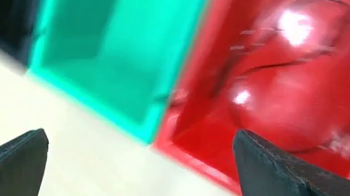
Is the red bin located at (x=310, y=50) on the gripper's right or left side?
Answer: Right
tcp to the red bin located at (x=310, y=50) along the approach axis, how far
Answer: Around 10.4 cm
